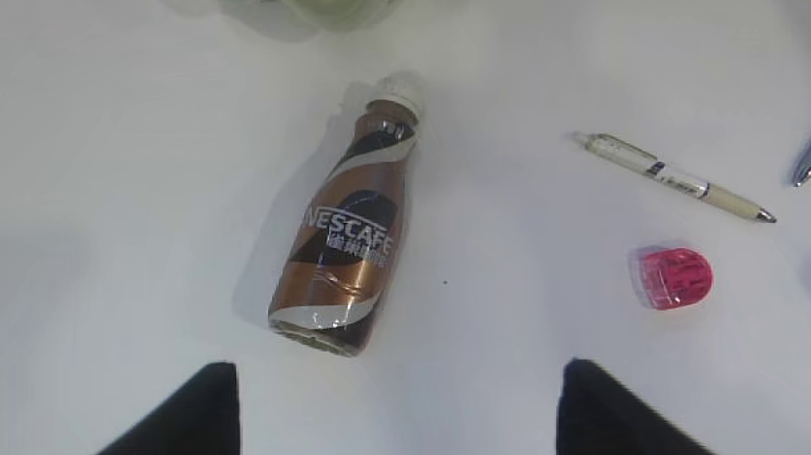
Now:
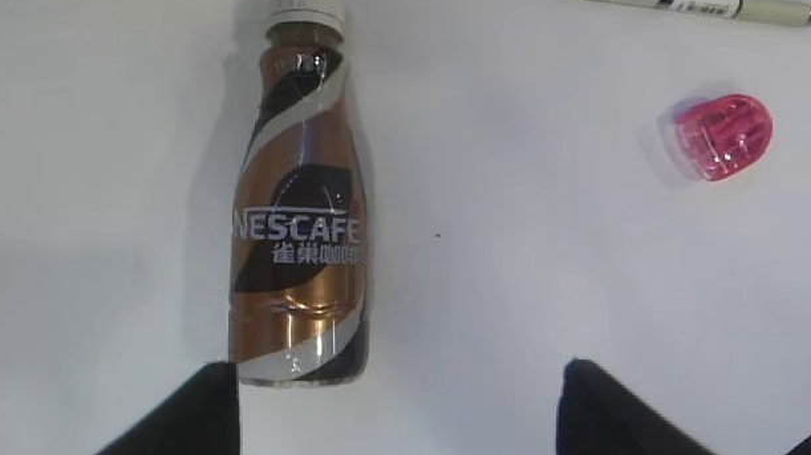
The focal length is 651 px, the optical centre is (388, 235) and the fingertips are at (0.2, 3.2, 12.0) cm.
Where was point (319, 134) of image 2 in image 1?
[385, 175]
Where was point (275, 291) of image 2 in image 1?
[321, 265]
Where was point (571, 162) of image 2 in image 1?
[557, 264]
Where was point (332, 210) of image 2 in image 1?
[378, 225]
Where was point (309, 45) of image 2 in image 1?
[394, 118]
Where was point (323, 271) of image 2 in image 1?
[359, 262]
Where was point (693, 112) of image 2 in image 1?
[654, 254]
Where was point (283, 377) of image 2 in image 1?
[307, 326]
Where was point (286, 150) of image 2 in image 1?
[358, 177]
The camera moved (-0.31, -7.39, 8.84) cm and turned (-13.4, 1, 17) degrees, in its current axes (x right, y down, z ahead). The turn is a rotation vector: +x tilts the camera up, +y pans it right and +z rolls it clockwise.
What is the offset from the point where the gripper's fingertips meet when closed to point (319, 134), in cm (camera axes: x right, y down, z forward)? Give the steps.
In image 1: (385, 175)
Lens distortion: small
Corrected for the turn = (385, 175) rotated by (13.4, -1, -17) degrees = (332, 23)
Shift in y = 23 - 134 = -111 px
Pixels from centre = 23 - 235 = -212 px
Depth = (focal length * move down - pixels from centre * move ahead) / shift = (651 * (-7.39) - (-212) * 8.84) / (-111) = (-4810.89 - (-1874.08)) / (-111) = -2936.81 / (-111) = 26.5 cm
Right of the camera = (x - centre x) * depth / focal length = (319 - 388) * 26.5 / 651 = -2.8 cm
Down from the camera = (y - centre y) * depth / focal length = (134 - 235) * 26.5 / 651 = -4.1 cm
From the fingertips = (right, down, depth) - fingertips = (-2.8, -4.1, 26.5) - (0.2, 3.2, 12.0) = (-3.0, -7.3, 14.5) cm
Between the fingers? no
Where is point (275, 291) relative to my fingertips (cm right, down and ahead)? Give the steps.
In image 1: (321, 265)
Lens distortion: small
Corrected for the turn = (321, 265) rotated by (13.4, -1, -17) degrees = (298, 134)
Shift in y = 134 - 291 = -157 px
Pixels from centre = 134 - 235 = -101 px
Depth = (focal length * move down - pixels from centre * move ahead) / shift = (651 * (-7.39) - (-101) * 8.84) / (-157) = (-4810.89 - (-892.84)) / (-157) = -3918.05 / (-157) = 25.0 cm
Right of the camera = (x - centre x) * depth / focal length = (275 - 388) * 25.0 / 651 = -4.3 cm
Down from the camera = (y - centre y) * depth / focal length = (291 - 235) * 25.0 / 651 = 2.2 cm
From the fingertips = (right, down, depth) - fingertips = (-4.3, 2.2, 25.0) - (0.2, 3.2, 12.0) = (-4.5, -1.0, 13.0) cm
Between the fingers? no
